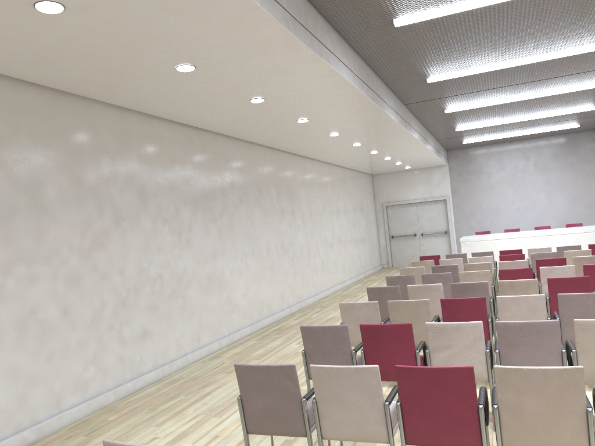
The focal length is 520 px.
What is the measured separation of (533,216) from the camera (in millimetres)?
17264

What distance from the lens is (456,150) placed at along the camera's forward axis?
713 inches

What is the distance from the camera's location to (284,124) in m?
8.52

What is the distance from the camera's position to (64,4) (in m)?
3.65

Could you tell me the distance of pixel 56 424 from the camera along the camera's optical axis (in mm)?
5104

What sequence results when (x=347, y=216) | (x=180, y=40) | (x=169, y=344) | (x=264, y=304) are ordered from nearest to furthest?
(x=180, y=40) < (x=169, y=344) < (x=264, y=304) < (x=347, y=216)

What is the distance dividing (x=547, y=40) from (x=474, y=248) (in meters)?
8.18

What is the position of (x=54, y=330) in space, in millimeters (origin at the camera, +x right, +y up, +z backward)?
(-2483, -1090, -5260)

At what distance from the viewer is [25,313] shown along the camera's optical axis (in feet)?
16.3

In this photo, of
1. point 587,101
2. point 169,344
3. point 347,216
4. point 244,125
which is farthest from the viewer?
point 347,216

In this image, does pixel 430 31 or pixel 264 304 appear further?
pixel 264 304

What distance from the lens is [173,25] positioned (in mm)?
4183

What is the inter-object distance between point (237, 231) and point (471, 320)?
15.8 ft

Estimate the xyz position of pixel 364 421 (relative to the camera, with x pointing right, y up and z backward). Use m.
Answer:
(0.41, -1.23, -3.19)

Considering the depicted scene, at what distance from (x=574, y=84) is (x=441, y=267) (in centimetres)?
455

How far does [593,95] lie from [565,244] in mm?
4215

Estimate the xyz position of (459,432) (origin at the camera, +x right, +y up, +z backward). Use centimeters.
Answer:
(94, -121, -299)

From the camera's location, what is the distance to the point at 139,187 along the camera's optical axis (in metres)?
6.72

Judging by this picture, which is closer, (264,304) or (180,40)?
(180,40)

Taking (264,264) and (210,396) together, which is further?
(264,264)

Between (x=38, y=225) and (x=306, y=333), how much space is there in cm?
293

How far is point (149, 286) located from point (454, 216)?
13721 millimetres

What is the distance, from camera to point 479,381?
417cm
